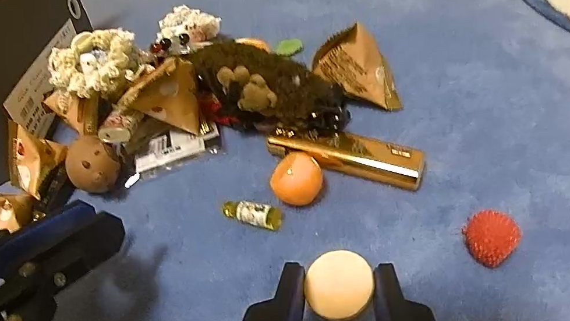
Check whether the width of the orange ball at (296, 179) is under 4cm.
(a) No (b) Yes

b

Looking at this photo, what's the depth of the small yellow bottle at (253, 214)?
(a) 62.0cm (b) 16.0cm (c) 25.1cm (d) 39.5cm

b

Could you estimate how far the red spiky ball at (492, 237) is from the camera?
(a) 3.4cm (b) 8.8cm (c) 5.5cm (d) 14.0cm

d

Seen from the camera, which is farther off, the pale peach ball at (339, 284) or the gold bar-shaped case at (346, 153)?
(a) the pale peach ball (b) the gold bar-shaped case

b

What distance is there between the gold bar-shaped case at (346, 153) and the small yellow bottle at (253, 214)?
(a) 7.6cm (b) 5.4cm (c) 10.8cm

b

